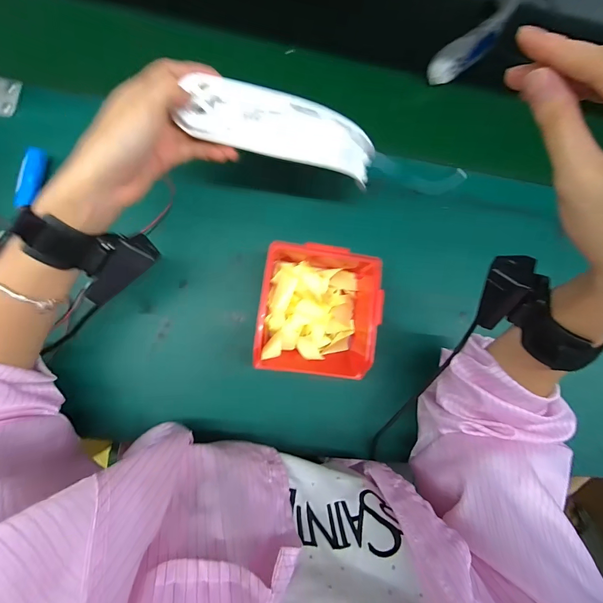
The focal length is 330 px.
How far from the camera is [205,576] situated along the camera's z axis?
16.4 centimetres

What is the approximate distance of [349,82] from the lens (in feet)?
1.598

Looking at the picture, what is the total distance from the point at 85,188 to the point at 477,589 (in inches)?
15.20

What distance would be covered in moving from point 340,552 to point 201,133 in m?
0.359

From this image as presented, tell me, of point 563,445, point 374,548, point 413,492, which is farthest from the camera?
point 563,445

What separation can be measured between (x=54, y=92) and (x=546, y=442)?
0.667 meters

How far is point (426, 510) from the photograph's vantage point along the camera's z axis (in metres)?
0.250

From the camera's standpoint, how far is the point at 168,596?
157 mm

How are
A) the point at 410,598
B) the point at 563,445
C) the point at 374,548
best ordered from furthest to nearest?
1. the point at 563,445
2. the point at 374,548
3. the point at 410,598

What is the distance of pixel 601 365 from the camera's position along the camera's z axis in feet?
2.537

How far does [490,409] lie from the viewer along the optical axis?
304 mm

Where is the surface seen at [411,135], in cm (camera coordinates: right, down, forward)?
(15.5, -23.4, 45.9)

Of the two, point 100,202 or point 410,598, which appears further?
point 100,202

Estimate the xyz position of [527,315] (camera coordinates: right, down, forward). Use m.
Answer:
(0.180, 0.011, 0.261)

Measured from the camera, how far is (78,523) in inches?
6.38

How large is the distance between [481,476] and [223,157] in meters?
0.358

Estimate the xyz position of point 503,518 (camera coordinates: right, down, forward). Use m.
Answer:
(0.152, 0.163, 0.245)

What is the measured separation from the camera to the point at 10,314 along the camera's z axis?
0.259 metres

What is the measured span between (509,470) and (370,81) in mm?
512

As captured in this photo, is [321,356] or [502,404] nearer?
[502,404]

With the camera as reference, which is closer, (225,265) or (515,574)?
(515,574)

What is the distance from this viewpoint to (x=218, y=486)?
0.774ft

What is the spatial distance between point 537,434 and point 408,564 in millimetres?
183
